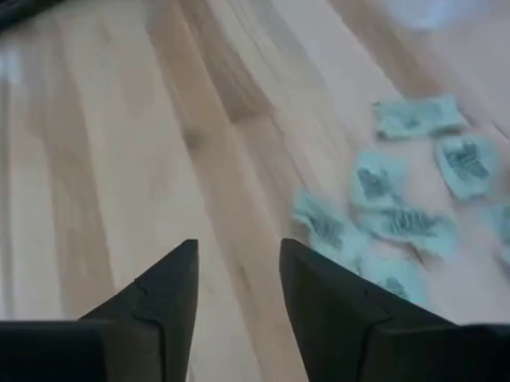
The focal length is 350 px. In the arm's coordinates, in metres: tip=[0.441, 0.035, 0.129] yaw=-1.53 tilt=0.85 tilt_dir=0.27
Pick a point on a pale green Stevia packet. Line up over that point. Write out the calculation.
Pale green Stevia packet: at (410, 118)
Spot straight below the gripper: (276, 310)
Offset right in the image ≈ 0.114 m
Offset up in the image ≈ 0.135 m
Image right, in the arm's axes = (cos(yaw), sin(yaw)) = (cos(-1.53), sin(-1.53)) = (0.041, -0.999)
Image up, in the arm's axes = (-sin(yaw), cos(yaw)) = (0.999, 0.041)
Move = offset right · image right + offset up · image up = 0.114 · (0.041, -0.999) + 0.135 · (0.999, 0.041) = (0.140, -0.108) m
Goal = tip + move = (0.441, 0.035) + (0.140, -0.108) = (0.581, -0.073) m
Distance to move = √(0.140² + (-0.108)²) = 0.177 m
Lined up before the move (within 0.02 m)? 0.177 ≥ 0.02, so no
